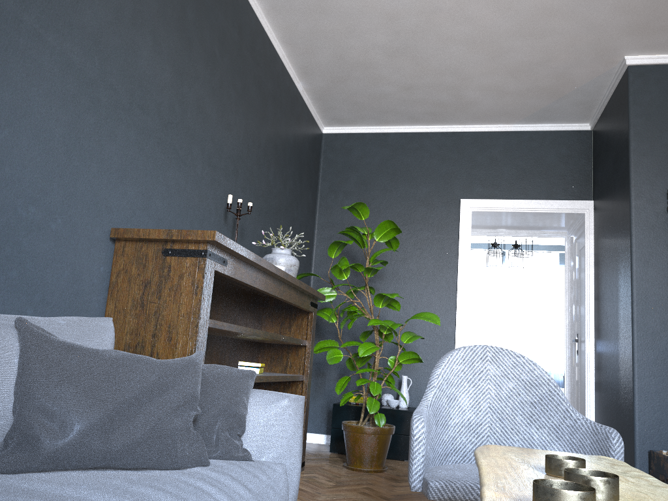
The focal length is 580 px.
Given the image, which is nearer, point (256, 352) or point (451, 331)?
point (256, 352)

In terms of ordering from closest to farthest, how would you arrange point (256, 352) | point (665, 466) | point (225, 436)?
1. point (225, 436)
2. point (665, 466)
3. point (256, 352)

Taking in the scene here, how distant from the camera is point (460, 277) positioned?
5.17 meters

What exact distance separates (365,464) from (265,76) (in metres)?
2.77

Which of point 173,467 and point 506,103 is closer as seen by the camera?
point 173,467

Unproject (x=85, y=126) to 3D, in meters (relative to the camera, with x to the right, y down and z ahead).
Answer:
(-0.93, -0.50, 2.16)

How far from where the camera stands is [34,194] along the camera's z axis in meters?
1.92

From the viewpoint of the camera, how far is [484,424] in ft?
6.56

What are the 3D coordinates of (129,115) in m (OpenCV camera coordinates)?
(-0.86, -0.61, 2.44)

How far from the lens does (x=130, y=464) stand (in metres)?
1.32

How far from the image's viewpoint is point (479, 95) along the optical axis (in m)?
4.84

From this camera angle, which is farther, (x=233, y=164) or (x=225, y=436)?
(x=233, y=164)

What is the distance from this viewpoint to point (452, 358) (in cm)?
202

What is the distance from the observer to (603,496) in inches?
30.3

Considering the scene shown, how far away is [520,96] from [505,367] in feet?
11.1

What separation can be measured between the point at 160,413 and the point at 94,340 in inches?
17.4

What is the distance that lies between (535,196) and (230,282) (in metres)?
3.10

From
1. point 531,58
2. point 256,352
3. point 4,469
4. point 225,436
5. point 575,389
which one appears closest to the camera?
point 4,469

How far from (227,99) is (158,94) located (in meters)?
0.81

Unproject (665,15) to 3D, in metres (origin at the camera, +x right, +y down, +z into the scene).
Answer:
(2.08, -1.53, 3.63)

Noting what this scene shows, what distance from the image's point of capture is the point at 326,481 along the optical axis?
3524 mm

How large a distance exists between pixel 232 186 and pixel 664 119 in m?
2.98

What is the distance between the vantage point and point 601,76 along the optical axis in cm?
440
